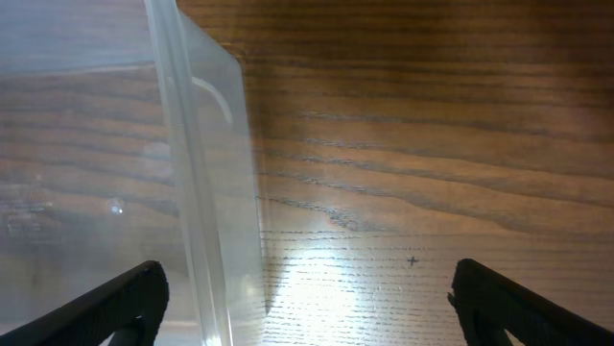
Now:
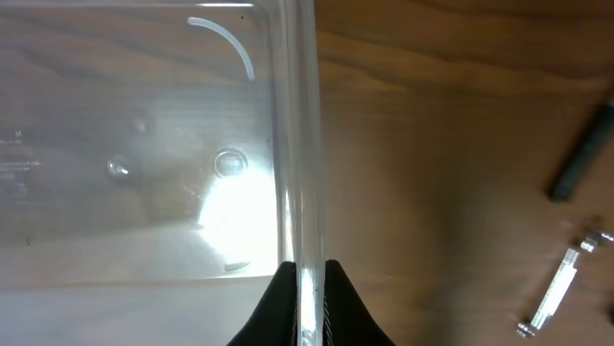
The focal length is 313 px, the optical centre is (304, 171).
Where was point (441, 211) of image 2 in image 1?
out of view
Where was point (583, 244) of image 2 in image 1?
out of view
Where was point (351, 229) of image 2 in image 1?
out of view
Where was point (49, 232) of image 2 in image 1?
out of view
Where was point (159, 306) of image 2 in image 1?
out of view
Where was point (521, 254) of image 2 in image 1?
out of view
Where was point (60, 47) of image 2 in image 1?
[355, 206]
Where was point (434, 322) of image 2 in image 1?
out of view
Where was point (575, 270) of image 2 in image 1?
out of view
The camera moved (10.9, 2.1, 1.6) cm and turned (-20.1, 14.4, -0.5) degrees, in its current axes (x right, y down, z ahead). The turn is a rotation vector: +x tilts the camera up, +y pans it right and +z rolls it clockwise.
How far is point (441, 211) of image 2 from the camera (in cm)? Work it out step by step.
Match in image 1: out of view, so can't triangulate
Estimated depth ~ 25.4 cm
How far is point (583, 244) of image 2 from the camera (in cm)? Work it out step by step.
Match in image 1: out of view, so can't triangulate
Estimated depth ~ 29.8 cm
